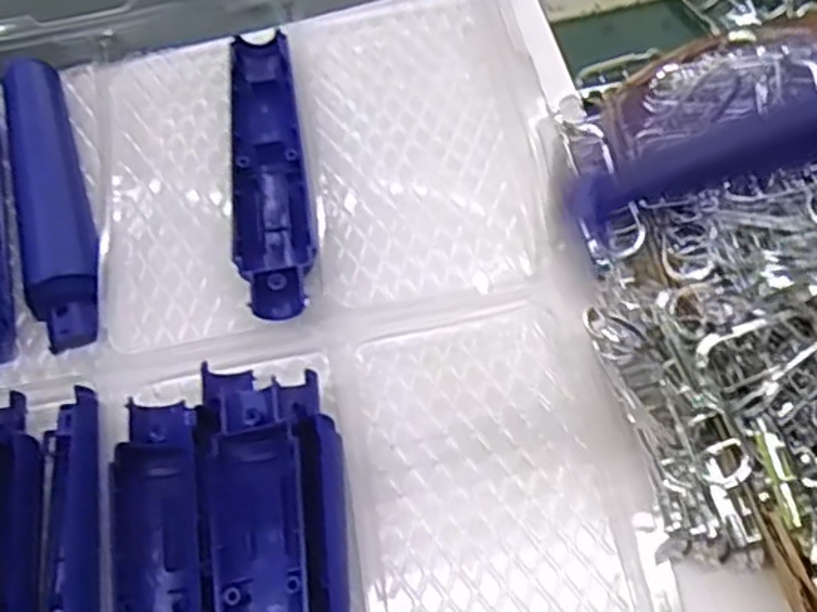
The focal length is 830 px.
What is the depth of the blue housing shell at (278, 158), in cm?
41.4
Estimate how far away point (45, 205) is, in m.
0.415
